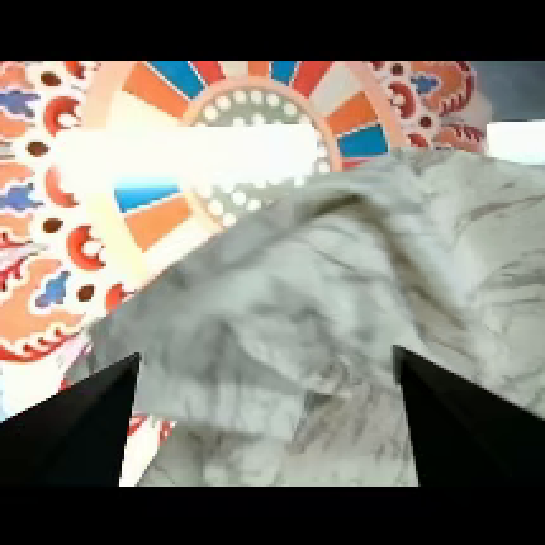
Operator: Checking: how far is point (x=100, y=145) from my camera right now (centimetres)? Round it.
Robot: 40 cm
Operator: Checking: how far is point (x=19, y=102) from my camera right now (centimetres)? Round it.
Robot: 38 cm
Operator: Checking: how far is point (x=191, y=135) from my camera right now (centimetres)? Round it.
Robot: 43 cm
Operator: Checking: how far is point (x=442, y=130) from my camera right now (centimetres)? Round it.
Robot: 51 cm
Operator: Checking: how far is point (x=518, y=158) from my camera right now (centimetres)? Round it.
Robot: 53 cm
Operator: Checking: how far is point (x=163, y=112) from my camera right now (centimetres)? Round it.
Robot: 42 cm
